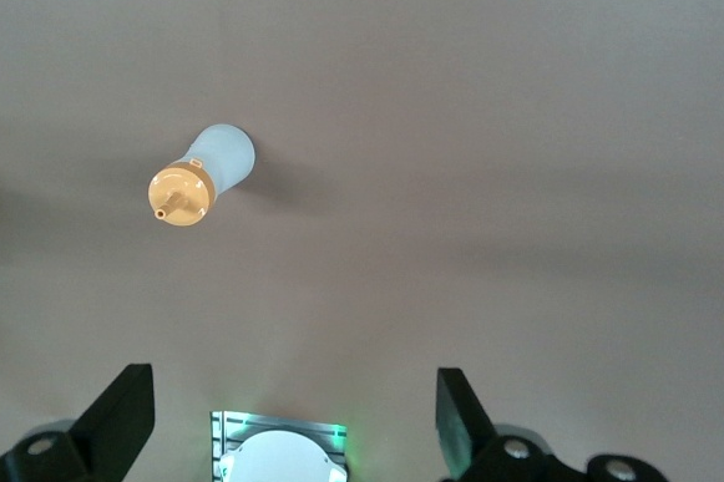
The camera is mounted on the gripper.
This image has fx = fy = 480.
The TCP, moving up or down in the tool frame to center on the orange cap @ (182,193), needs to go 4 centimeters up.
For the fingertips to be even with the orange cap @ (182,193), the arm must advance 25 centimeters.
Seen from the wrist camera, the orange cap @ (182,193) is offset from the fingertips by 11 centimeters to the left.
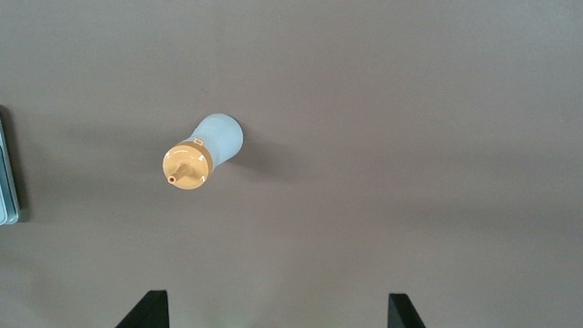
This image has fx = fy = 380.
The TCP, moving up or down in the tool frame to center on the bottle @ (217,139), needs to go 5 centimeters up.
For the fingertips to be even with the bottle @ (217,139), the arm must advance 33 centimeters.
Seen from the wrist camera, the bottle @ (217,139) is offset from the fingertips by 10 centimeters to the left.
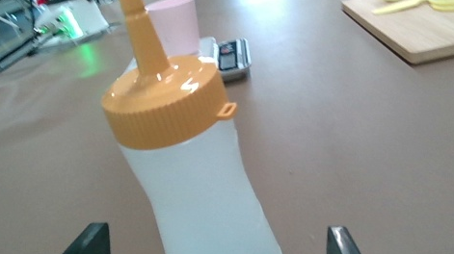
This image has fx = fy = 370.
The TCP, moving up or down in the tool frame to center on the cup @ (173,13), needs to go 14 centimeters up.
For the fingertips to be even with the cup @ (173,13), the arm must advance 40 centimeters.
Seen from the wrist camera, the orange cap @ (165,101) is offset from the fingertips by 2 centimeters to the left.
